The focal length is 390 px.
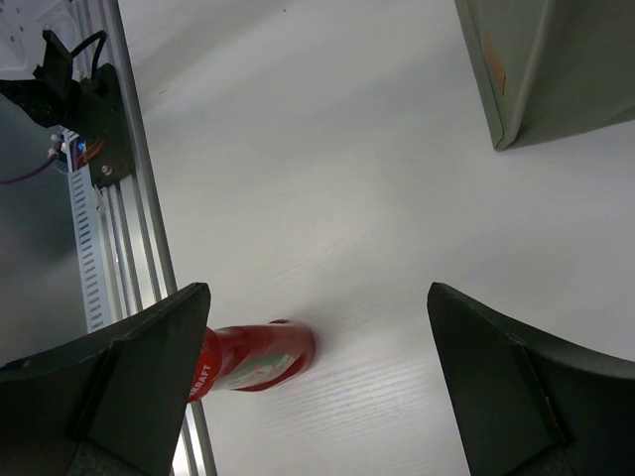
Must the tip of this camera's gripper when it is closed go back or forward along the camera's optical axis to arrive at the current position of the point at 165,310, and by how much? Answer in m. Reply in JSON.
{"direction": "back", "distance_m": 0.036}

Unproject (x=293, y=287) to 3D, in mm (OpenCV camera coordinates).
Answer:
(-30, 47, 408)

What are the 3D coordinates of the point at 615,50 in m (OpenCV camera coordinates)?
(0.184, -0.121, 0.241)

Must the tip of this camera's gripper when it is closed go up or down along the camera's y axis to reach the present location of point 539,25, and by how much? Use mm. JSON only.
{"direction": "up", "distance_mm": 143}

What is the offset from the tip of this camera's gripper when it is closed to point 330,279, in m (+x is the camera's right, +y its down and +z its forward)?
(0.011, 0.018, 0.246)

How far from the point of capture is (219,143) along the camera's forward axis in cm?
48.4

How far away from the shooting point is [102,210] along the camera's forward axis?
0.53 meters

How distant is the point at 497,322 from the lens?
101 mm

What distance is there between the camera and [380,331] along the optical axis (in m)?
0.37

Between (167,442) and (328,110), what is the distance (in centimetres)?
39.2

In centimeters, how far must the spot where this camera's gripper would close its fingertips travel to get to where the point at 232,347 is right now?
13.8

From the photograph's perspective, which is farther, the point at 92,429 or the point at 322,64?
the point at 322,64

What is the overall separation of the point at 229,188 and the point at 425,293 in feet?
0.84

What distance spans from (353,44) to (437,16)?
95 millimetres

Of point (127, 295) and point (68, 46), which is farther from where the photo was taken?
point (68, 46)

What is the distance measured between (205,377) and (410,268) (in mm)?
210

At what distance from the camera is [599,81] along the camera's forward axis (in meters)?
0.27

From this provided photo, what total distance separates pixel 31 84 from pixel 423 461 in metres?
0.56

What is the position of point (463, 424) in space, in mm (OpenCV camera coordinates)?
(42, 54, 114)

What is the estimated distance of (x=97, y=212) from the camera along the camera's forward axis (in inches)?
20.88

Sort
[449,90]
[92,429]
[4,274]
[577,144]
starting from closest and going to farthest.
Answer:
[92,429], [577,144], [449,90], [4,274]

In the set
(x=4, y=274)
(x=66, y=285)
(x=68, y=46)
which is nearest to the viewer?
(x=66, y=285)

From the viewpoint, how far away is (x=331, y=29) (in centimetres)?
46.3

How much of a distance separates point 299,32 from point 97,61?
332mm

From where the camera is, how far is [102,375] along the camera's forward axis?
0.260 feet

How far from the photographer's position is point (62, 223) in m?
0.55

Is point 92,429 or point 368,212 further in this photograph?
point 368,212
